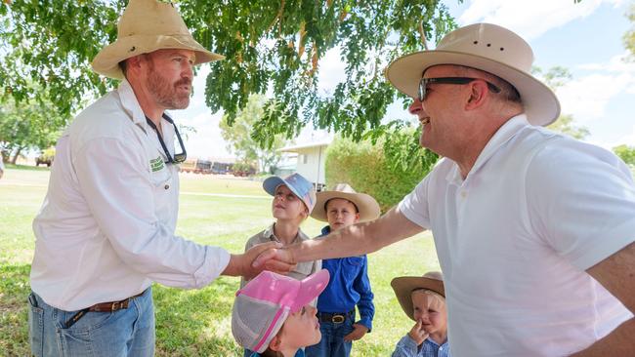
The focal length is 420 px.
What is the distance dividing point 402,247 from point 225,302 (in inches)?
290

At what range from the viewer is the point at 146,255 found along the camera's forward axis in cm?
199

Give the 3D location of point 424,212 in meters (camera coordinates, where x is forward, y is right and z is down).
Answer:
(2.46, 0.63, 0.20)

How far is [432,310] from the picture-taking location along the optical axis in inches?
113

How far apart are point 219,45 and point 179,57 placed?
183cm

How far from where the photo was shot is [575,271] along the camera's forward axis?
1.46 m

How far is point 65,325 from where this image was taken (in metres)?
2.05

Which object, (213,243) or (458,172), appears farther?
(213,243)

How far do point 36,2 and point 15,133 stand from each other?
64356 millimetres

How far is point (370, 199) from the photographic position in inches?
173

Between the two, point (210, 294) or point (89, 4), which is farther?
point (210, 294)

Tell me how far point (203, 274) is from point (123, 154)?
70cm

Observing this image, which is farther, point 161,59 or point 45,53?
point 45,53

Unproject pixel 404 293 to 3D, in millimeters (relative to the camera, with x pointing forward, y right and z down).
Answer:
(3074, 644, 845)

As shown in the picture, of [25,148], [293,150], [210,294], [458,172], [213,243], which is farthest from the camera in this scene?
[25,148]

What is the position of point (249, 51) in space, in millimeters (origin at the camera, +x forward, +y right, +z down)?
(4355, -708, -1329)

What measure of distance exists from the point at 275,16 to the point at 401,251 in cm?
907

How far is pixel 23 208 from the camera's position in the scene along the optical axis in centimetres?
1656

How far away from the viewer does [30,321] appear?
2238 millimetres

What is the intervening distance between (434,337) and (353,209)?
5.66ft

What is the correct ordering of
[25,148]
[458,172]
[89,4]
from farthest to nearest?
[25,148] → [89,4] → [458,172]

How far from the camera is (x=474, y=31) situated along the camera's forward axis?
2.00m

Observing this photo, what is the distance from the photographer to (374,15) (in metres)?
4.16
